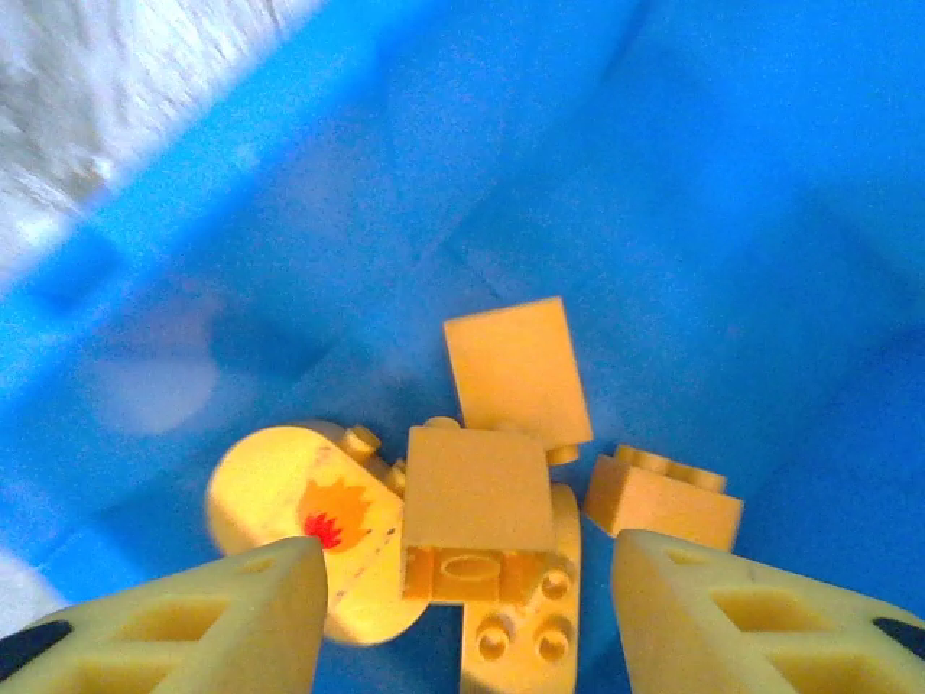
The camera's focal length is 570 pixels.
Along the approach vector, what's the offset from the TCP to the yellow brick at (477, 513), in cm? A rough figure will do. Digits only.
2

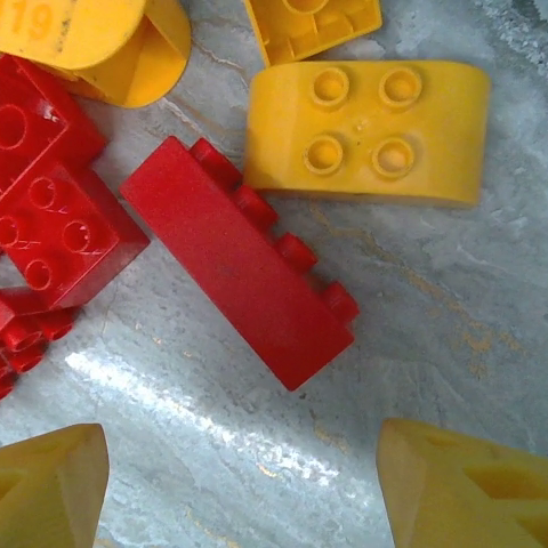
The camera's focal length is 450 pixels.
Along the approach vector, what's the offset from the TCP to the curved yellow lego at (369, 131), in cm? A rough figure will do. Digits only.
4

